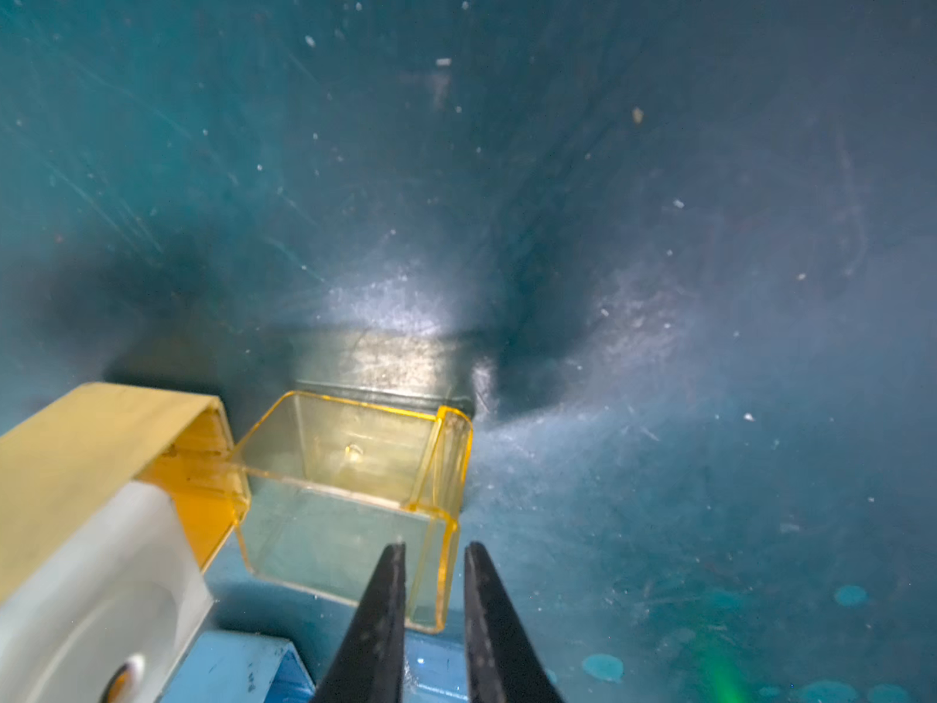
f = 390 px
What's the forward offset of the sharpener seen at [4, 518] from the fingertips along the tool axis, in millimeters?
5
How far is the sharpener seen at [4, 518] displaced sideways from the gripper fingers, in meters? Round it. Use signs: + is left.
+0.10
